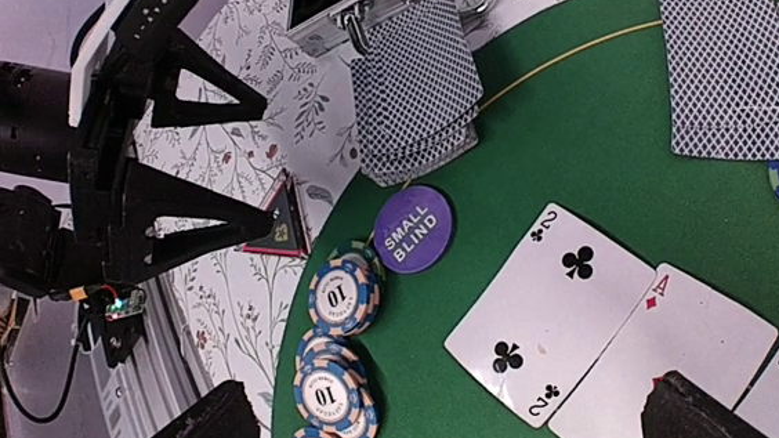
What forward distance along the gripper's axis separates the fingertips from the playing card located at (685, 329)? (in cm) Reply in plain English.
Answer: Along the tool axis, the playing card located at (685, 329) sits beyond the tool tip by 5.9 cm.
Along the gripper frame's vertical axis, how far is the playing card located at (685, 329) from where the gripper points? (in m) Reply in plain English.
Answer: The gripper's vertical error to the playing card located at (685, 329), expressed in its own frame, is 0.042 m down.
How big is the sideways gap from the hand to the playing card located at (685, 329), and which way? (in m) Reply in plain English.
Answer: Laterally, the playing card located at (685, 329) lies away from the gripper tips by 0.096 m to the right.
